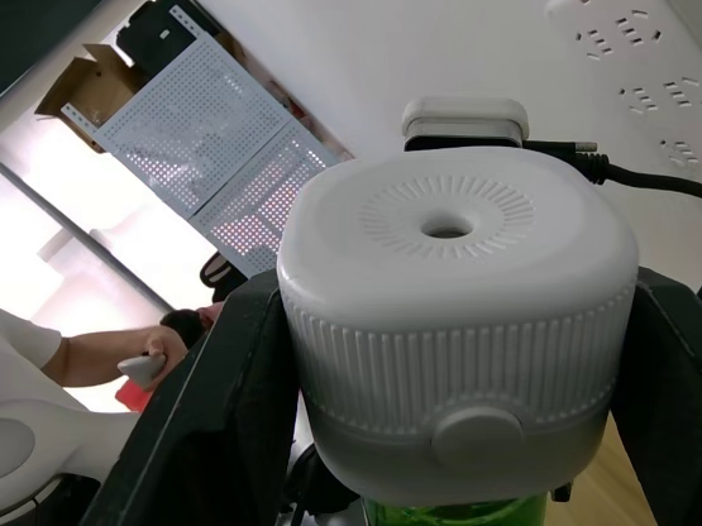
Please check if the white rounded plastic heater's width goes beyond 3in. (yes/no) no
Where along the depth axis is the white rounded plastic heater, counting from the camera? 2.7in
